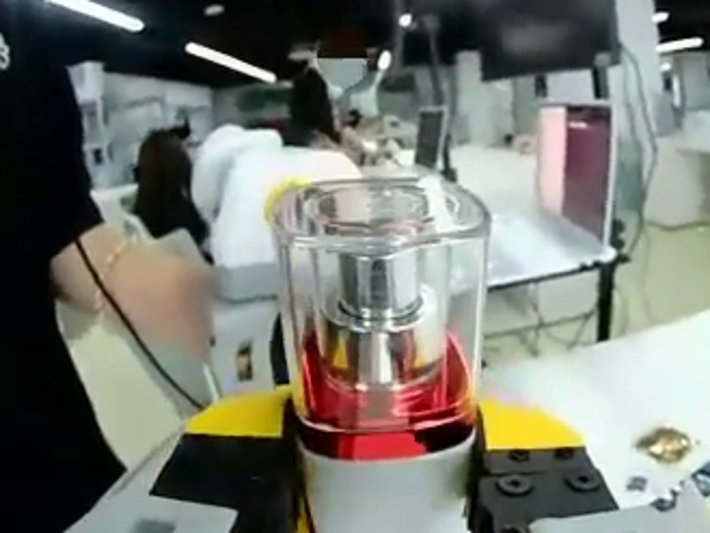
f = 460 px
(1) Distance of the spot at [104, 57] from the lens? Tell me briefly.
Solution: Estimated at 474.0 cm.
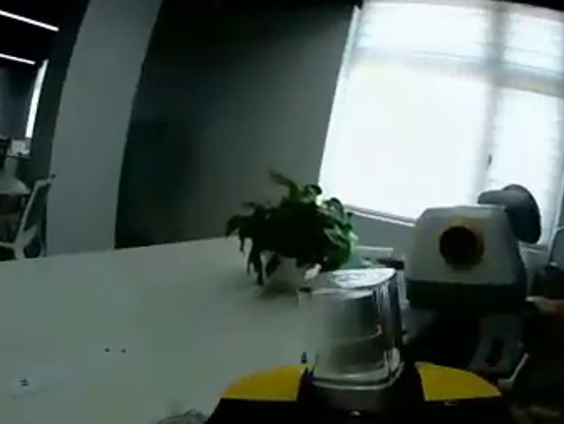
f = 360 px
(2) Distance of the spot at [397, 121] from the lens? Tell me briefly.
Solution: Estimated at 244.3 cm.
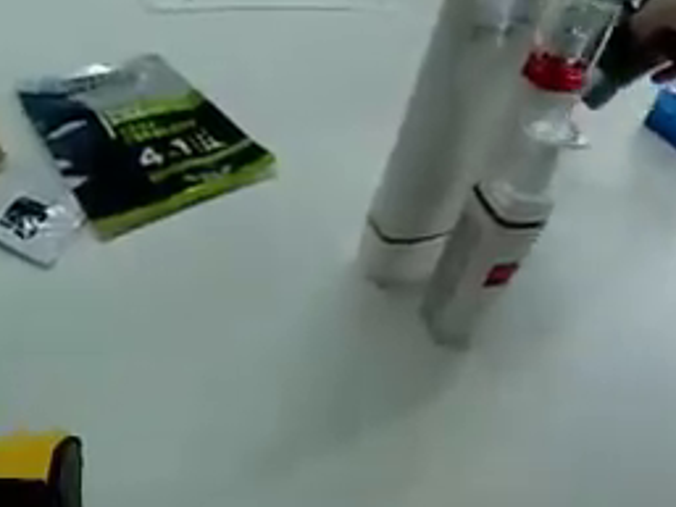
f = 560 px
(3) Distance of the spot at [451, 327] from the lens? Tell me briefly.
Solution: Estimated at 25.7 cm.
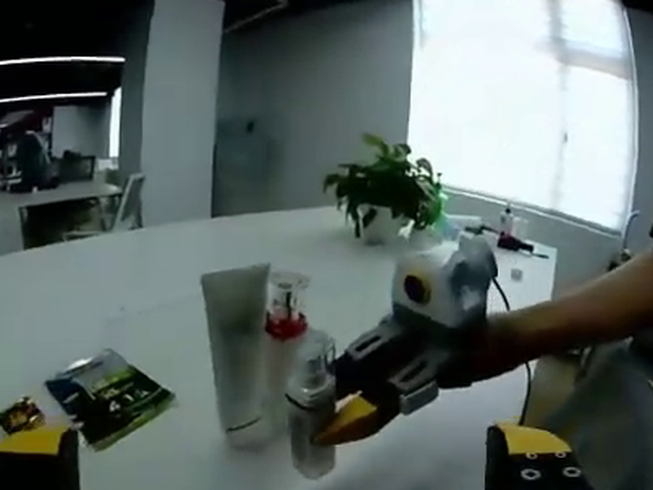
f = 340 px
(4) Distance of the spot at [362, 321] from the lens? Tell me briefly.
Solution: Estimated at 58.8 cm.
